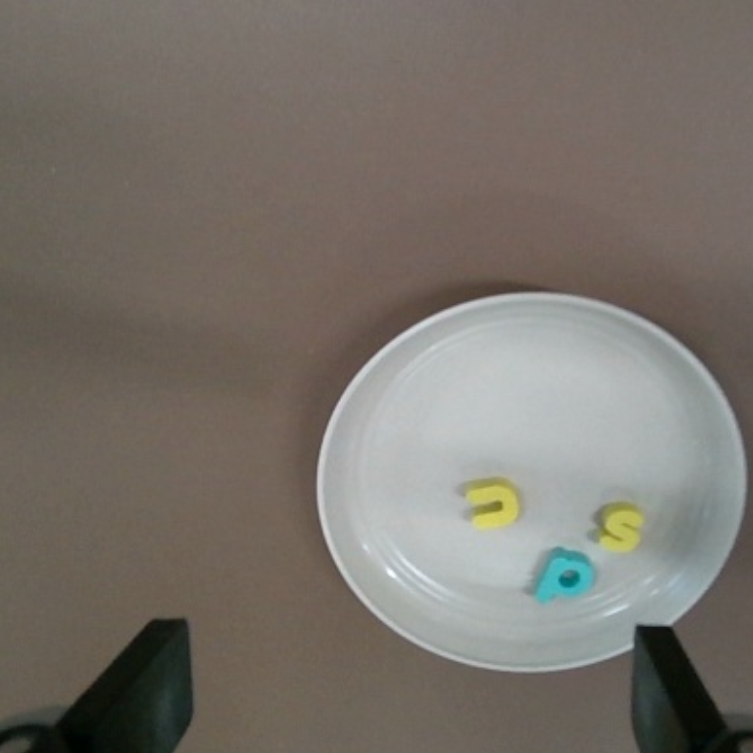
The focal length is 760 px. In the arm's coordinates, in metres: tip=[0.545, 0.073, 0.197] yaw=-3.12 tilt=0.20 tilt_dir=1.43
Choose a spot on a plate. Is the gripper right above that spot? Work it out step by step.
Plate: at (423, 403)
Going straight down, the gripper lands at: (453, 365)
Offset right in the picture: about -0.015 m
Offset up in the picture: about -0.019 m
Picture right, in the arm's axes = (cos(yaw), sin(yaw)) = (cos(-3.12), sin(-3.12)) = (-1.000, -0.022)
Picture up, in the arm's axes = (-sin(yaw), cos(yaw)) = (0.022, -1.000)
Move = offset right * picture right + offset up * picture up = -0.015 * (-1.000, -0.022) + (-0.019) * (0.022, -1.000) = (0.015, 0.019) m
New position = tip + move = (0.545, 0.073) + (0.015, 0.019) = (0.560, 0.092) m
Length of the move = sqrt(0.015^2 + 0.019^2) = 0.024 m
Lined up (within 0.02 m)? 0.024 >= 0.02, so no
